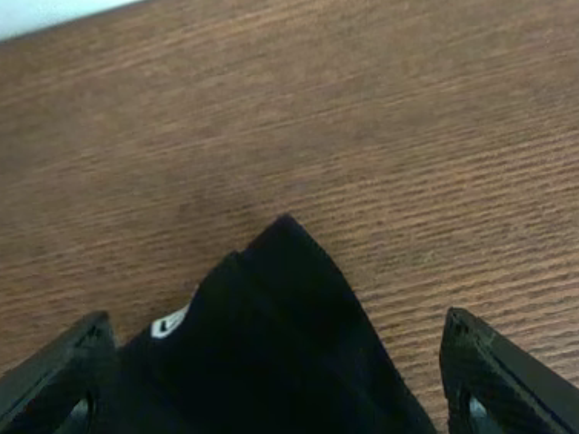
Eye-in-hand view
Do you need to move left to be aligned with the small white label seen at [163, 327]? Reply YES or NO. YES
Along the approach vector, what's the offset from the TCP to the small white label seen at [163, 327]? [inches] 1.0 inches
